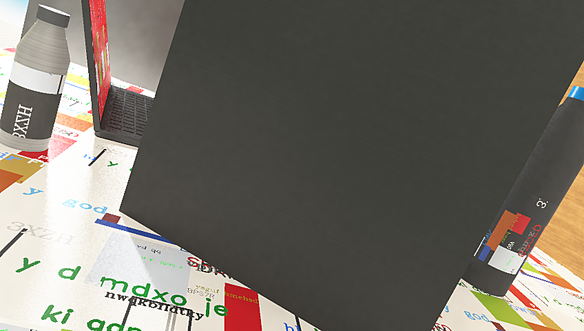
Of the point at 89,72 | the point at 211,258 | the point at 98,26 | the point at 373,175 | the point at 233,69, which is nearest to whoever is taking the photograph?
the point at 373,175

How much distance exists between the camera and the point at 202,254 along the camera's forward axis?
0.391m

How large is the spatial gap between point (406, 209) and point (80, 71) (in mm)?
834

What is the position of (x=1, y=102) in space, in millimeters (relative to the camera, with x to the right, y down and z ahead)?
(-392, -85, 563)

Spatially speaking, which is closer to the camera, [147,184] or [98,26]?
[147,184]

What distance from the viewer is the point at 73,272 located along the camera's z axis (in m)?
0.309

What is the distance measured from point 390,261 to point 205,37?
245mm

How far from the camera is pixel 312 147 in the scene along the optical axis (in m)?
0.344

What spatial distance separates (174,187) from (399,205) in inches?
8.10

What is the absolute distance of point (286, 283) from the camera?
0.366 m

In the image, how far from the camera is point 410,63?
31.2 cm

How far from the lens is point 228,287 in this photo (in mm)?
367

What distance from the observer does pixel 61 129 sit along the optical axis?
1.828ft

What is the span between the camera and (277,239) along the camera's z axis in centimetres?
36.4

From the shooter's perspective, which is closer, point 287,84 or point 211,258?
point 287,84

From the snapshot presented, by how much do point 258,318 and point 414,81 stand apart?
0.225 m

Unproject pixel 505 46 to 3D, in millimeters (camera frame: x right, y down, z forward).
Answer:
(149, -83, 291)
